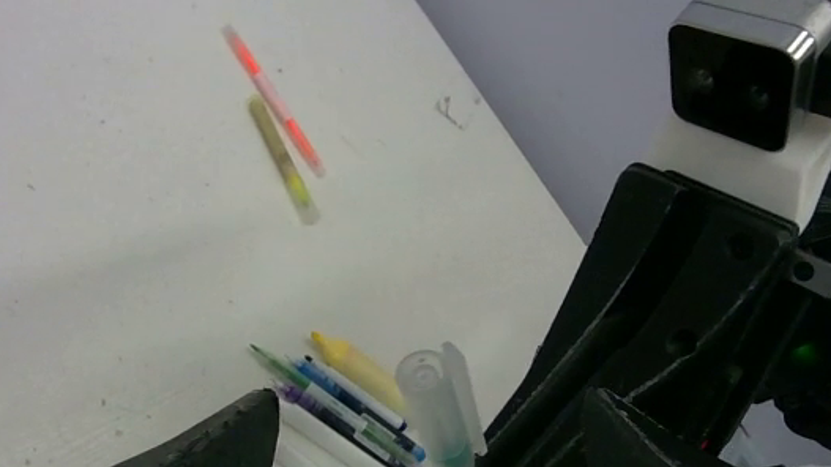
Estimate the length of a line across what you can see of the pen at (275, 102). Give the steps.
Physical size: about 15.2 cm
Endpoints: (226, 27), (322, 174)
Apparent size = sqrt((322 - 226)^2 + (174 - 27)^2) = 176 px
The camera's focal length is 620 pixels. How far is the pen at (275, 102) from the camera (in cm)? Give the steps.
Depth = focal length * physical size / apparent size = 620 * 15.2 / 176 = 53.5 cm
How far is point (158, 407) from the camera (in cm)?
34.5
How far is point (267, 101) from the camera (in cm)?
51.3
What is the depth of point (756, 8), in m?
0.170
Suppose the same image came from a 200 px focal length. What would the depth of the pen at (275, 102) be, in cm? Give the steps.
Depth = focal length * physical size / apparent size = 200 * 15.2 / 176 = 17.3 cm
